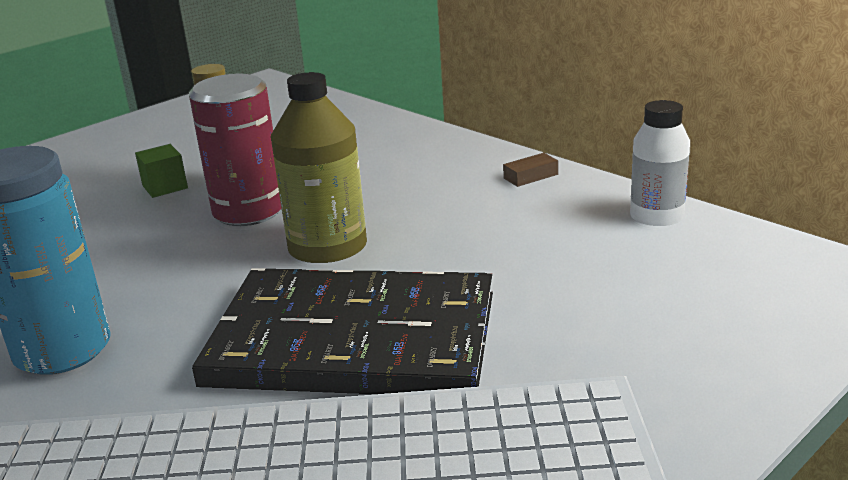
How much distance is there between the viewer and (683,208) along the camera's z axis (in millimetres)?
774

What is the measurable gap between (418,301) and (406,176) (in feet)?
0.842

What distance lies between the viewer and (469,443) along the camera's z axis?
52.7 centimetres

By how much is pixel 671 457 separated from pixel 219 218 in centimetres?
46.1

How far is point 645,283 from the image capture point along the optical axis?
2.273ft

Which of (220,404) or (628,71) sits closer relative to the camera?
(220,404)

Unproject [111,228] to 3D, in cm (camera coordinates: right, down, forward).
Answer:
(-28.3, -1.0, 83.3)

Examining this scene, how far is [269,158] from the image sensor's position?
805 millimetres

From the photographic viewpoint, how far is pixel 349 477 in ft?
1.653

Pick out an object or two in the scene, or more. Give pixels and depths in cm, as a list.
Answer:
- book [350,332]: 63.0 cm
- bottle [318,175]: 71.5 cm

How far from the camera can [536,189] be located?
0.849 m

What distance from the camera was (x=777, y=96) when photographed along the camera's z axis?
1.077 meters

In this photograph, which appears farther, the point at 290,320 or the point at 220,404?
the point at 290,320

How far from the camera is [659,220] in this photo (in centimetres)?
76.9

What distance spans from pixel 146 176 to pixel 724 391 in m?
0.568

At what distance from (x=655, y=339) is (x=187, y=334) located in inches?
13.13

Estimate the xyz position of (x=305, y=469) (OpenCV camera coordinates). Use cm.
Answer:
(-6.6, 12.8, 51.2)

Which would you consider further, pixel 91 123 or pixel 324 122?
pixel 91 123
